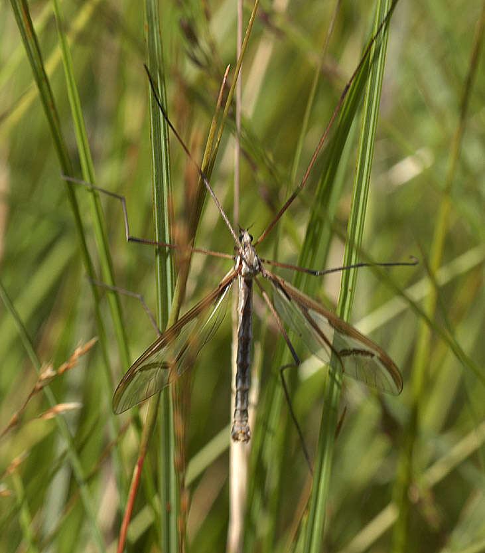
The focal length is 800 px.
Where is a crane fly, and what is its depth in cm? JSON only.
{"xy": [292, 313], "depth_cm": 8.9}
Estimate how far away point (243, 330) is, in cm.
9.3
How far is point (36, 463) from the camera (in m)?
0.110
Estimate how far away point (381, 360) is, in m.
0.081
